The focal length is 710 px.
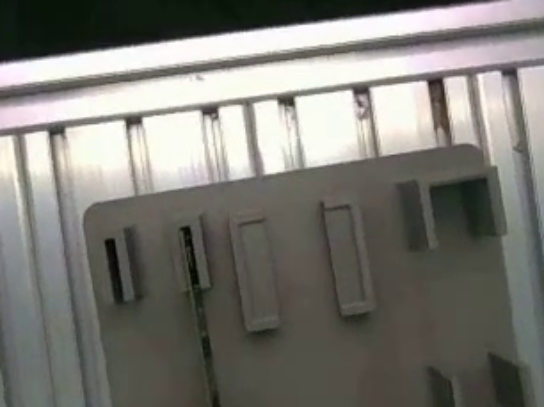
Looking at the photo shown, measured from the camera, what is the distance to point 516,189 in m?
0.373

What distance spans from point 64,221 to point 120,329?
0.063 metres

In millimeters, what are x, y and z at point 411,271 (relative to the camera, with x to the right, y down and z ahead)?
(71, 35, 360)

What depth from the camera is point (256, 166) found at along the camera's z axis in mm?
368

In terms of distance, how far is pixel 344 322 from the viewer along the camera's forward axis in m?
0.358

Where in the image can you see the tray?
[376, 374]

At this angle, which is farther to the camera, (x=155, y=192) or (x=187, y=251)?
(x=155, y=192)

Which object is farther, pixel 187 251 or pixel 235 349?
pixel 235 349

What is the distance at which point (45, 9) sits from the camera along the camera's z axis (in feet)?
3.916

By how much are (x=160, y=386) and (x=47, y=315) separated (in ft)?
0.230

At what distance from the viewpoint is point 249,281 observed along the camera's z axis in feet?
1.142

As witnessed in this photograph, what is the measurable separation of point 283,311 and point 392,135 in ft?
0.352

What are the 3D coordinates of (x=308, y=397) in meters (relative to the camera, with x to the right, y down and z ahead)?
(0.018, 0.098, 0.356)

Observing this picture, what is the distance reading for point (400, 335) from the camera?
0.359 metres

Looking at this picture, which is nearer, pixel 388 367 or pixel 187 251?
pixel 187 251

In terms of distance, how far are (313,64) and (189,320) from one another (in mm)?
147

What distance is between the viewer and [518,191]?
14.79 inches

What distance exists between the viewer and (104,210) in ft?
1.164
